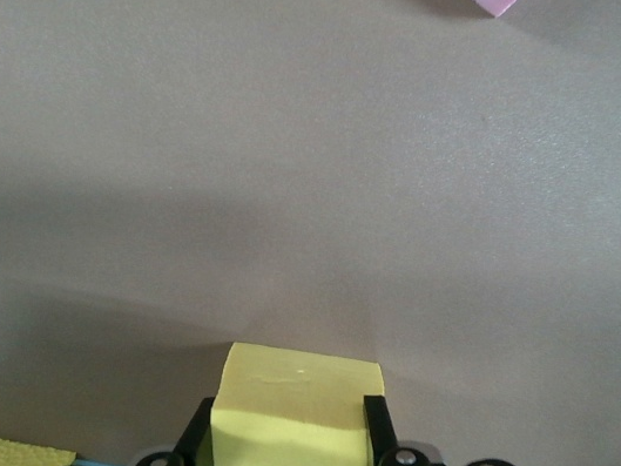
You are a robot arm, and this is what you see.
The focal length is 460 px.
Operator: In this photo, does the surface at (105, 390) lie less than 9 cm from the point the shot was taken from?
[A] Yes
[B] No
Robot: B
